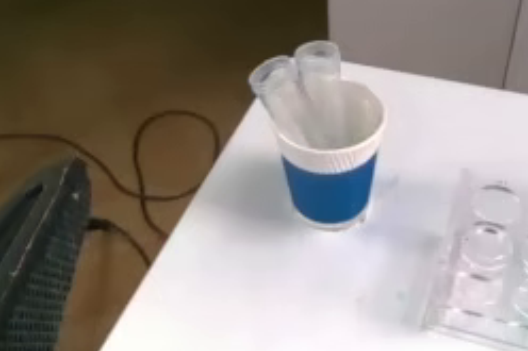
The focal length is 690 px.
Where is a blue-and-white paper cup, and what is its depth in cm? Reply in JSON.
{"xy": [328, 175], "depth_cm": 46.1}
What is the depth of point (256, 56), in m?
1.891
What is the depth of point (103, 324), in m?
1.363
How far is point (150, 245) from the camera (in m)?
1.505
